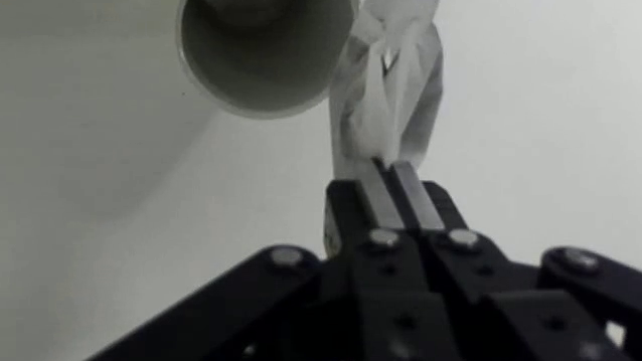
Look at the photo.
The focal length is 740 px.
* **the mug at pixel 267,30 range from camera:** 36.5 cm
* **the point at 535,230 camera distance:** 46.7 cm
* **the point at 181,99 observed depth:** 39.1 cm
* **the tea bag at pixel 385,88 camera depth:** 17.2 cm
